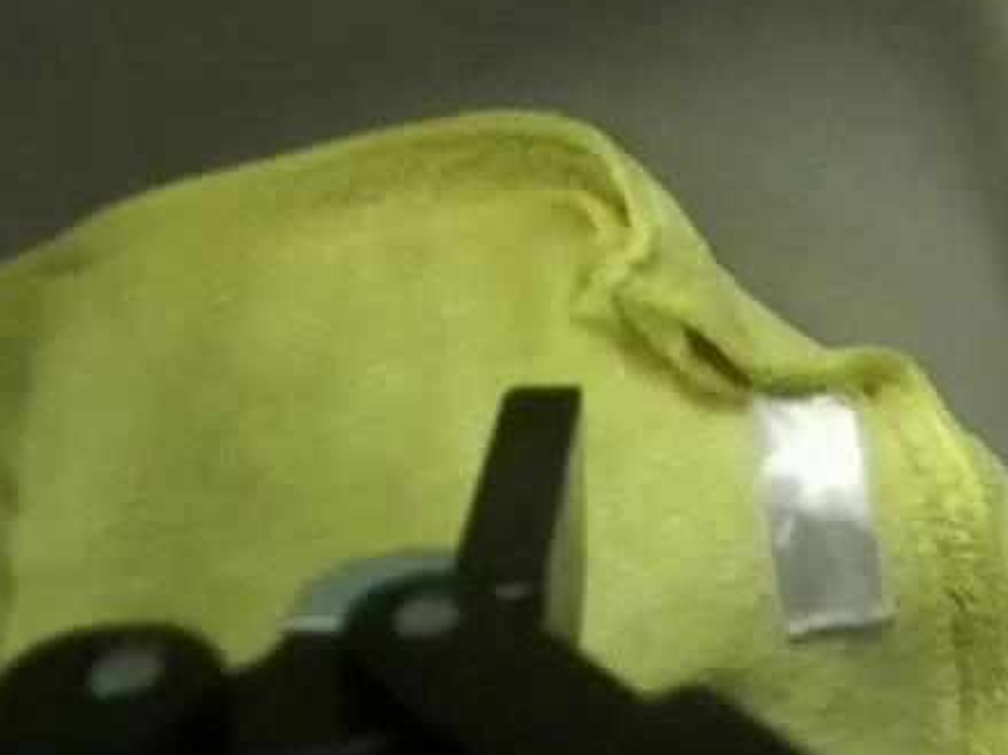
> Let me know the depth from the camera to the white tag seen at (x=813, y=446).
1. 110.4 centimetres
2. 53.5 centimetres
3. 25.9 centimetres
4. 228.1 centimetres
3. 25.9 centimetres
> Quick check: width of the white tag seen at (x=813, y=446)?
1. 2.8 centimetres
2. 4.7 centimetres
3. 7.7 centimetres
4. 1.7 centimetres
4. 1.7 centimetres
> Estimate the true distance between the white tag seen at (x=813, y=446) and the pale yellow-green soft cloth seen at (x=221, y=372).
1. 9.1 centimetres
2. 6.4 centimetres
1. 9.1 centimetres
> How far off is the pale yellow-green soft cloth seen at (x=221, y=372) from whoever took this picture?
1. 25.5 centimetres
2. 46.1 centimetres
1. 25.5 centimetres
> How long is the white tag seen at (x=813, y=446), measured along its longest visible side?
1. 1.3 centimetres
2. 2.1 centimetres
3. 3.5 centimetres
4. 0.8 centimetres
3. 3.5 centimetres
